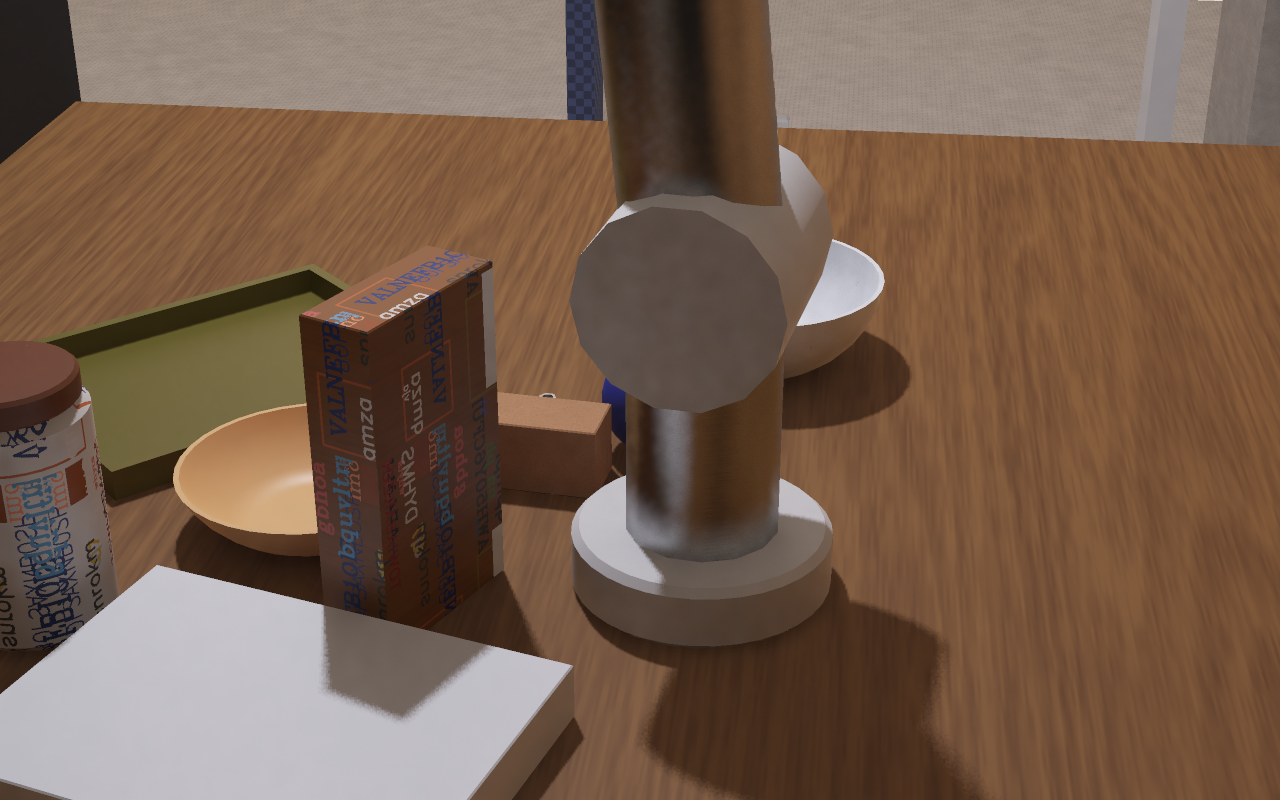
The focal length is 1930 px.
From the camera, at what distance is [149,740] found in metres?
0.833

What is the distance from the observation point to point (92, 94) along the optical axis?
4.597 metres

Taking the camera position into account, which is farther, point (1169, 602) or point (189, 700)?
point (1169, 602)

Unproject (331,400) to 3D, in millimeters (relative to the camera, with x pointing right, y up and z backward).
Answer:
(-142, 0, -887)

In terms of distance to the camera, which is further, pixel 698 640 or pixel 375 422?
pixel 698 640

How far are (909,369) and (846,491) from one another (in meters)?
0.167

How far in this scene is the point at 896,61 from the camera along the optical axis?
4.837 meters

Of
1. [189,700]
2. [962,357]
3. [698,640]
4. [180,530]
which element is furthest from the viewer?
[962,357]

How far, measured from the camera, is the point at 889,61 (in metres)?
4.837

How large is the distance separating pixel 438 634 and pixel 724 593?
139mm

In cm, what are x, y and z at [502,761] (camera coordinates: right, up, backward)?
(-5.9, -15.5, -82.4)

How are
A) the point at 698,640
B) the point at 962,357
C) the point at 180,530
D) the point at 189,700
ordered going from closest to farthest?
1. the point at 189,700
2. the point at 698,640
3. the point at 180,530
4. the point at 962,357

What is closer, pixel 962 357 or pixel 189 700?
pixel 189 700

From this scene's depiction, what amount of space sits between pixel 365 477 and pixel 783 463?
12.04 inches

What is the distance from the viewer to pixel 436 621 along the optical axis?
0.966 meters

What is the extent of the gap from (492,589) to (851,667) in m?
0.192

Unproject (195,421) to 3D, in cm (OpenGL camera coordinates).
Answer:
(-26.7, -1.3, -115.7)

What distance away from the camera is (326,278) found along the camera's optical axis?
1312mm

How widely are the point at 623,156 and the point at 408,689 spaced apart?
0.854 ft

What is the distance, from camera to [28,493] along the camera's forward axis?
2.960 ft

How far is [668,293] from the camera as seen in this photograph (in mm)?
874

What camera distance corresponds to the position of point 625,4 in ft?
2.757

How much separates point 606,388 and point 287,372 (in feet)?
0.764
